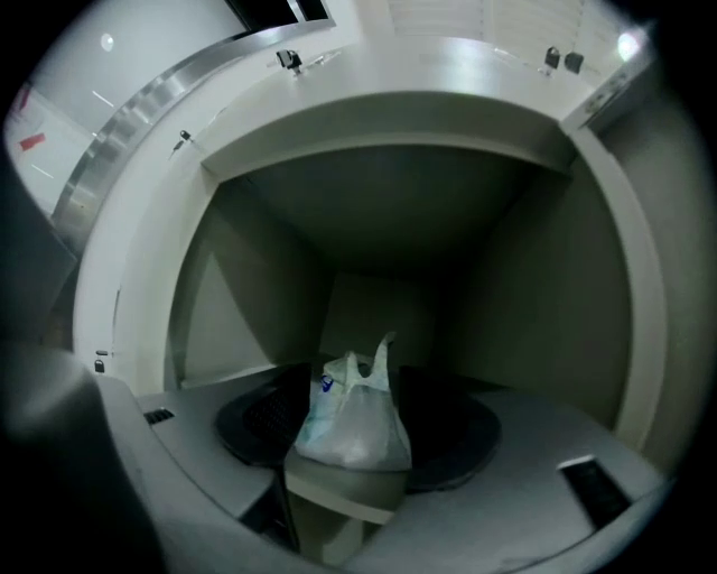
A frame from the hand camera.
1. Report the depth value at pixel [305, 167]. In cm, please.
Roughly 10.4 centimetres from the viewpoint.
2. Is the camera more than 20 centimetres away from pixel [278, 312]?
Yes.
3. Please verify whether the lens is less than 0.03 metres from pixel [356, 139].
No.
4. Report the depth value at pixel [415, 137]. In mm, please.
Looks like 67 millimetres.
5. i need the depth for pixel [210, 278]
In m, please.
0.146 metres from the camera.
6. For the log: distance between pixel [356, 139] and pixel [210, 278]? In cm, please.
roughly 18.6 centimetres
